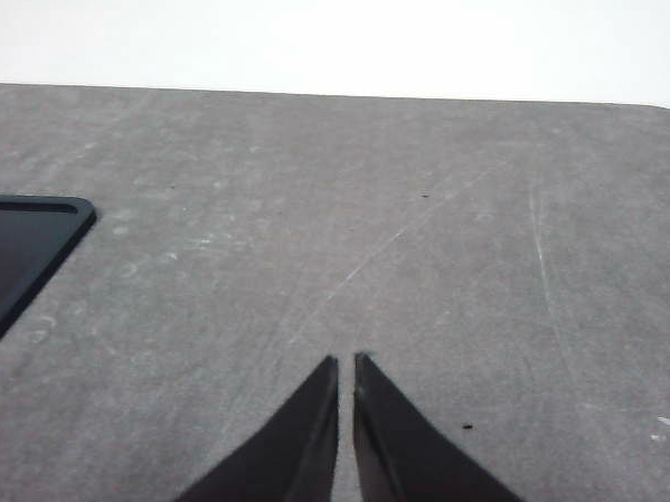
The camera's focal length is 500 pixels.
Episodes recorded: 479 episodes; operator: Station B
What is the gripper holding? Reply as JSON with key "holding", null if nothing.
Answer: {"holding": null}
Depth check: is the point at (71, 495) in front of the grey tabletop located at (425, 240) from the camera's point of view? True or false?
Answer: true
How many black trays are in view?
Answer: Just one, partly visible
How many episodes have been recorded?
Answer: 479 episodes
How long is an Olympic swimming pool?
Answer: An Olympic swimming pool is 50 metres long.
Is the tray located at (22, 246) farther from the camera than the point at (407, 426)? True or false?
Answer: true
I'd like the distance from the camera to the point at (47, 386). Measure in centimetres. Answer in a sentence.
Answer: I'd estimate 26.8 cm.
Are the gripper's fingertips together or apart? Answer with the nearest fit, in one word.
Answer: Together
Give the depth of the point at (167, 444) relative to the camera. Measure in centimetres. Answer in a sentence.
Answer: I'd estimate 24.1 cm.
